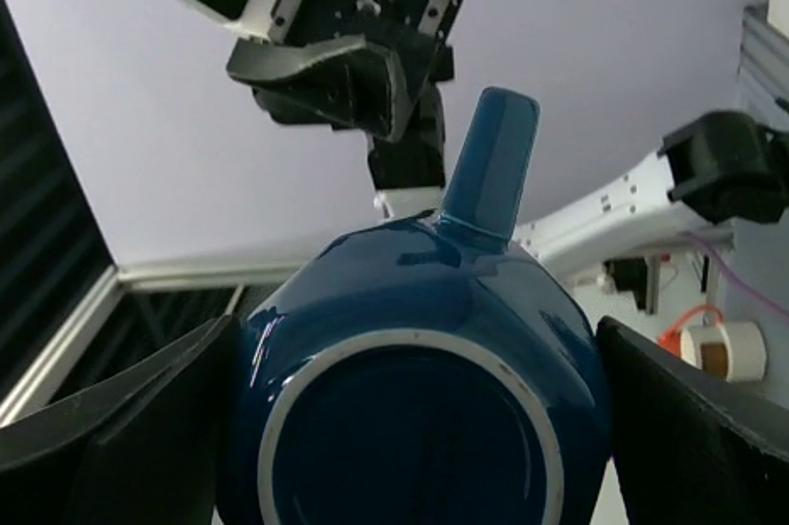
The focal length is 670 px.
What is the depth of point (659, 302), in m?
1.710
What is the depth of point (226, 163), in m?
0.941
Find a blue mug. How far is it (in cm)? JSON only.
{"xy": [417, 449], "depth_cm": 10.3}
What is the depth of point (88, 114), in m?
0.916
